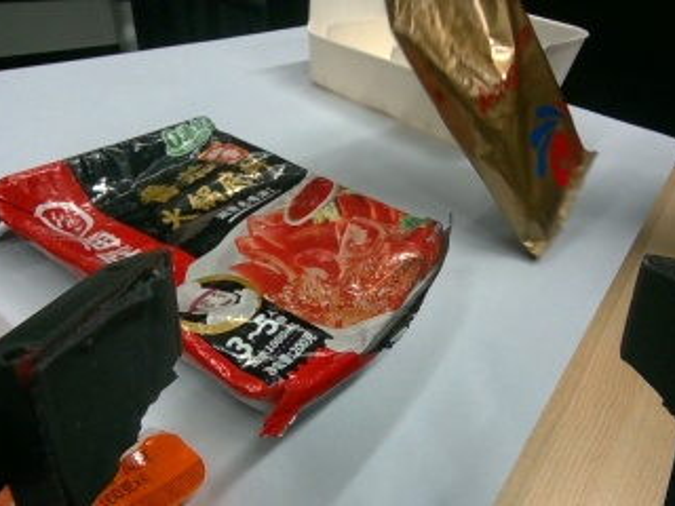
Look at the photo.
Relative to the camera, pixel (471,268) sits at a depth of 0.263 metres.
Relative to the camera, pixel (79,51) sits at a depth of 1.666 metres.
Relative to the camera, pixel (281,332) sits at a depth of 0.171 metres.
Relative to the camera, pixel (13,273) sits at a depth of 0.225 metres.
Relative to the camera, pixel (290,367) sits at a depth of 0.159 metres.
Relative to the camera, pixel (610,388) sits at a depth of 0.215 metres.
